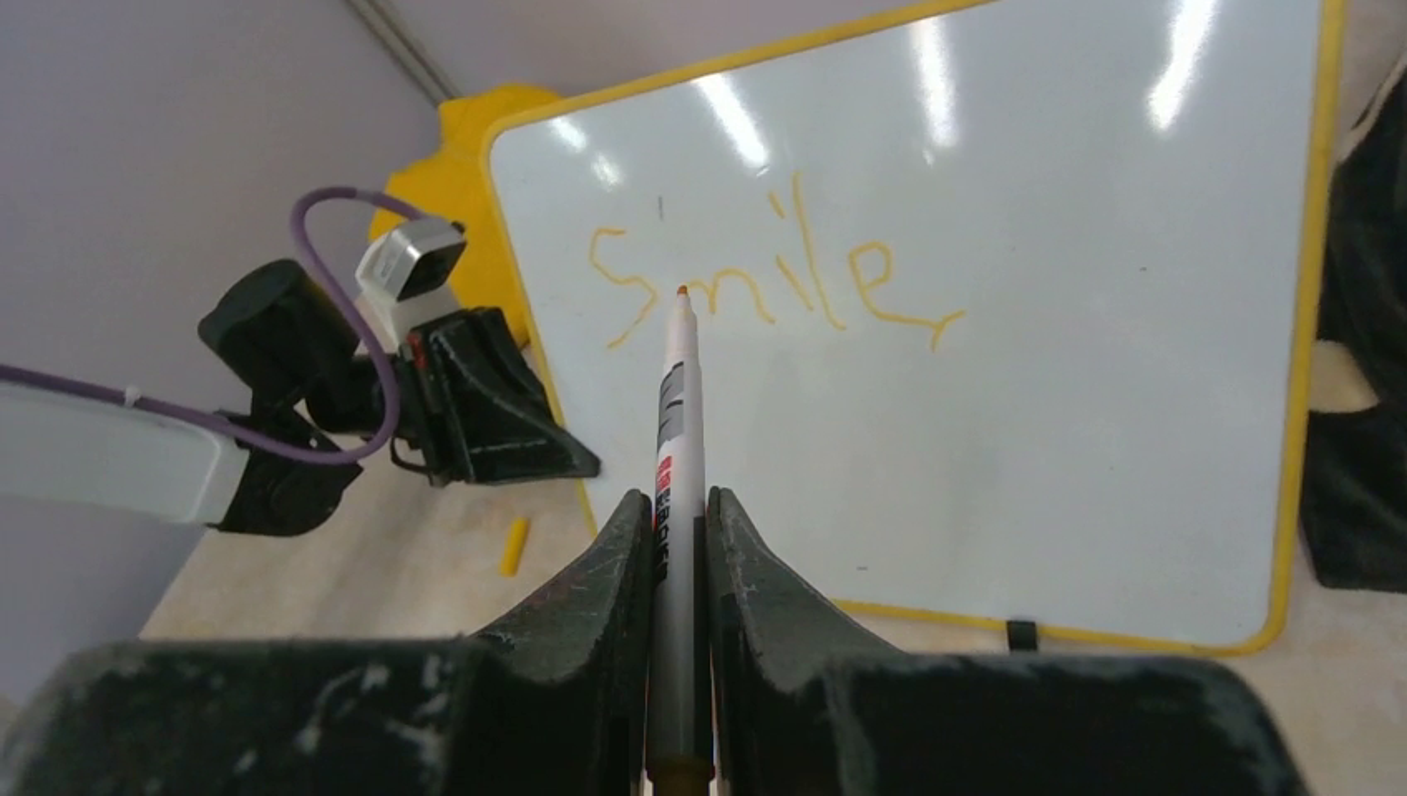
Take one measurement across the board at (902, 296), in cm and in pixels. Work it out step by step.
Physical size ~ 34.6 cm
Endpoints: (517, 265), (1311, 330)
Size in the image = sqrt((1311 - 517)**2 + (330 - 265)**2) = 797 px
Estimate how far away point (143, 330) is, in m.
0.692
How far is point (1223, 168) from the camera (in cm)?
23.6
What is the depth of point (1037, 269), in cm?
27.4
